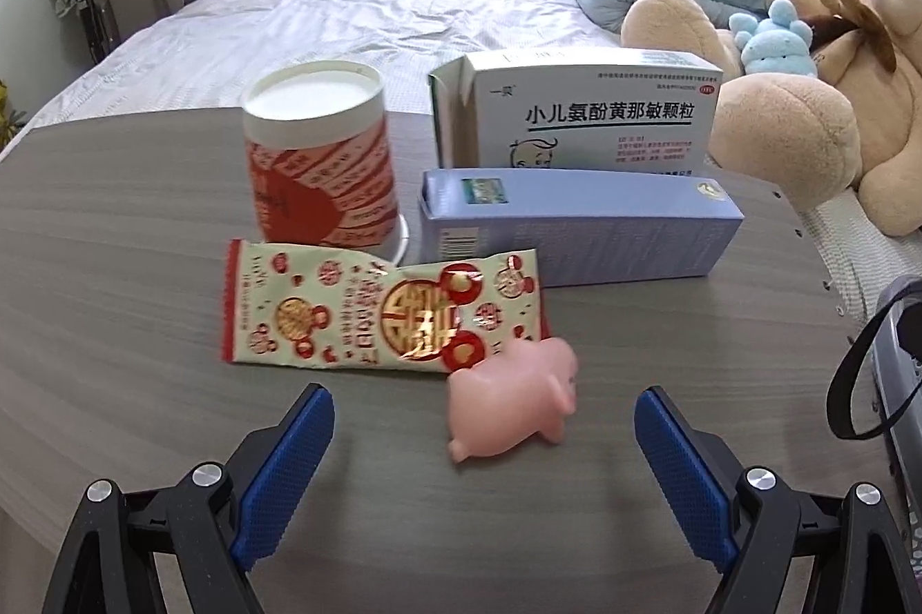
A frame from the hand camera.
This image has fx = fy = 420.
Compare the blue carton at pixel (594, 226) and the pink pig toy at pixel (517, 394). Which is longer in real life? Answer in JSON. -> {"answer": "blue carton"}
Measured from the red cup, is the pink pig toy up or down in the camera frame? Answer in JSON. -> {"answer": "down"}
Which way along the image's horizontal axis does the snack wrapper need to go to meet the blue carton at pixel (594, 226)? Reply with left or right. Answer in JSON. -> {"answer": "right"}
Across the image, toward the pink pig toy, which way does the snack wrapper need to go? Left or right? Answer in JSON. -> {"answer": "right"}
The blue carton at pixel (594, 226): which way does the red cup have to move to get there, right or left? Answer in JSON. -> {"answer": "right"}
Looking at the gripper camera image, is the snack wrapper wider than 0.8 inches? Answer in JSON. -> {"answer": true}
